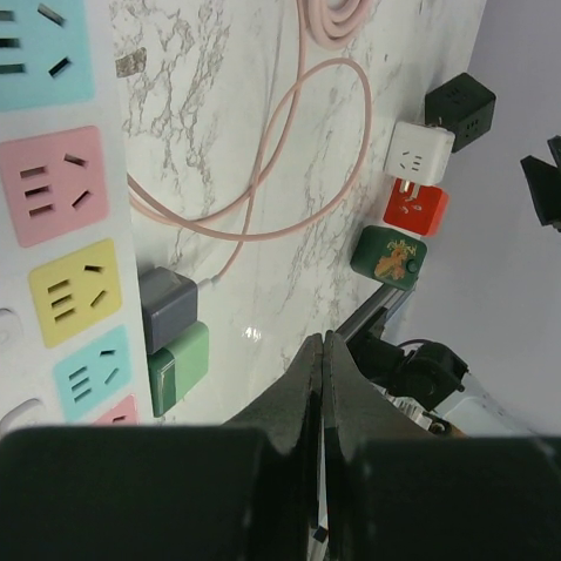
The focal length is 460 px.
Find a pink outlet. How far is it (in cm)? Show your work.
Position in the image: (51, 173)
Edges: (45, 135), (65, 233)
Span in pixels = sqrt((65 - 45)^2 + (233 - 135)^2) = 100 px
Physical span ≈ 3.2 cm
Depth = focal length * physical span / span in pixels = 460 * 3.2 / 100 = 14.7 cm
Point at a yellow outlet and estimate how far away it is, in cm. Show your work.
Position in the image: (76, 293)
Edges: (37, 310), (117, 277)
Span in pixels = sqrt((117 - 37)^2 + (310 - 277)^2) = 87 px
Physical span ≈ 3.2 cm
Depth = focal length * physical span / span in pixels = 460 * 3.2 / 87 = 16.9 cm
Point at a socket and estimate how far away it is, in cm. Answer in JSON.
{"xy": [27, 44], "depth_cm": 12.4}
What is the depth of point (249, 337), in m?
0.372
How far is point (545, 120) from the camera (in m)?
0.721
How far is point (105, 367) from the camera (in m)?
0.196
